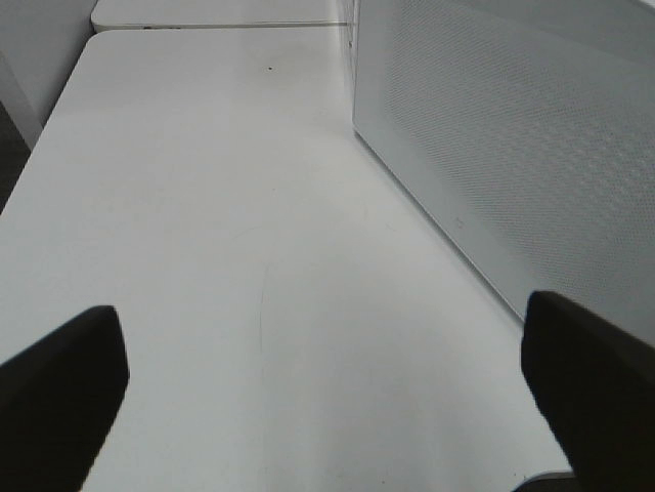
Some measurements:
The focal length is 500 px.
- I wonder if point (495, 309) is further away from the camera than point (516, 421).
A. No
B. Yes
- B.
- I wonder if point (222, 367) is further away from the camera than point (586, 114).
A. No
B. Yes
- B.
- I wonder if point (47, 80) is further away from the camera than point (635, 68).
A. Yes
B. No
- A.
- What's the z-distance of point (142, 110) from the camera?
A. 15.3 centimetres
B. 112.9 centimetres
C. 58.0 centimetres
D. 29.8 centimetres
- C.
